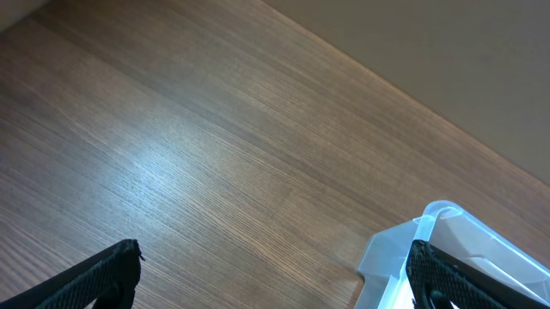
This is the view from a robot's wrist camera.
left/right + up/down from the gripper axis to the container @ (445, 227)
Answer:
Right by 18.8 centimeters, down by 13.5 centimeters.
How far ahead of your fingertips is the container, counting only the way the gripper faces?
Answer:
17.1 centimeters.
